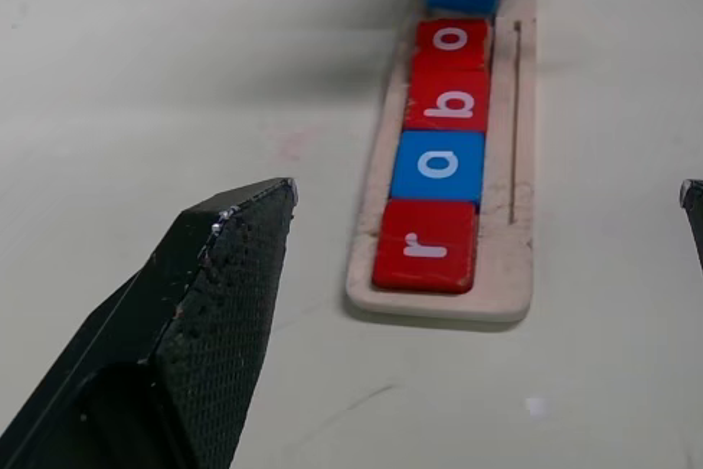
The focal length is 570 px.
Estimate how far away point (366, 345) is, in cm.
17.3
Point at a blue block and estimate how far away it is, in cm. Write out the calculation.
Pixel: (440, 163)
Edges: (395, 163), (483, 168)
Size in the image = √((483 - 395)² + (168 - 163)²) = 88 px
Physical size ≈ 3.1 cm
Distance from the camera = focal length · physical size / size in the image = 570 · 3.1 / 88 = 20.1 cm
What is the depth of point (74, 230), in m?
0.206
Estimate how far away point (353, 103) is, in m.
0.236
